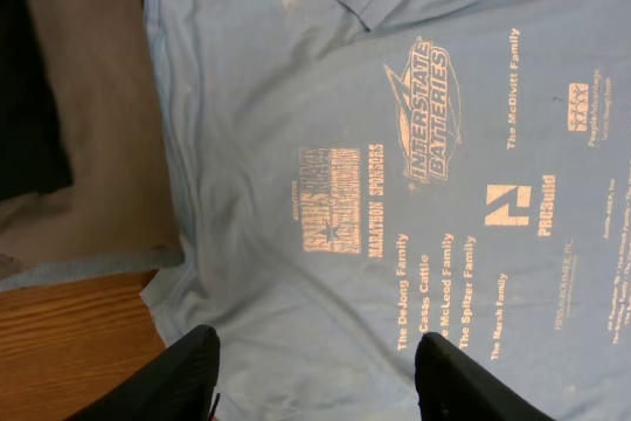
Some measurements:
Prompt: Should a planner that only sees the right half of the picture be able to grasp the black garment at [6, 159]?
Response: no

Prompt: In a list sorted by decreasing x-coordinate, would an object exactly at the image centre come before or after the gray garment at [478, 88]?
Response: after

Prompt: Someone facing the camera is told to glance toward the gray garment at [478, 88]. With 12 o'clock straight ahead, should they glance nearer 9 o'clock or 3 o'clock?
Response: 9 o'clock

